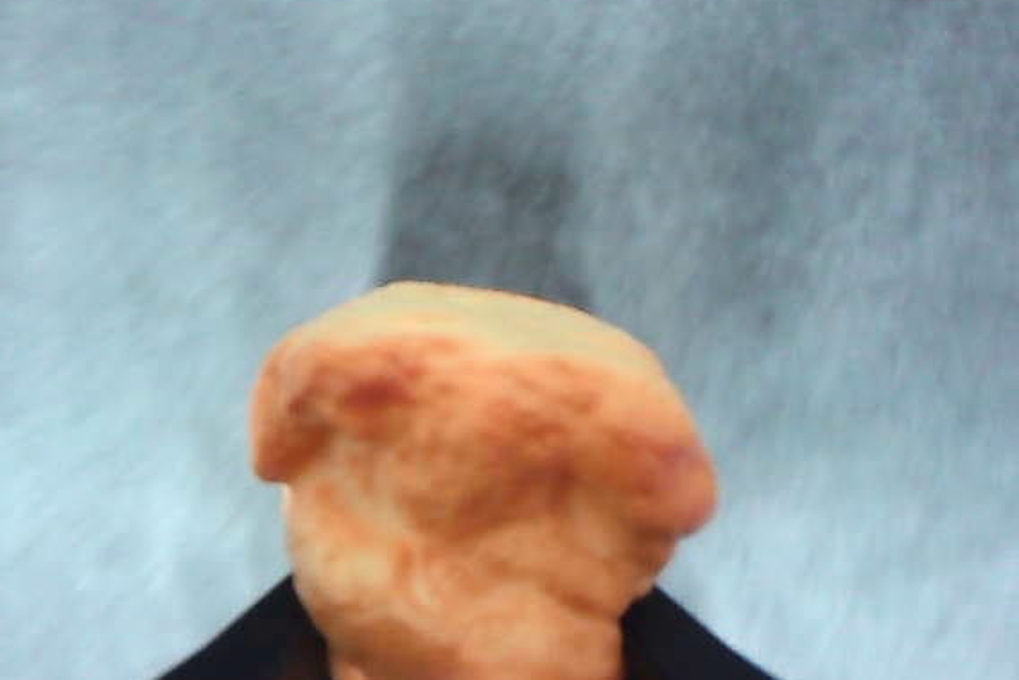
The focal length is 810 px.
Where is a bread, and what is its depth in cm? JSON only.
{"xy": [481, 531], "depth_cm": 7.9}
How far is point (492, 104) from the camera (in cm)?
11.9
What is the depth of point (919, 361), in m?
0.121
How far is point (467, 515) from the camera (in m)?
0.078
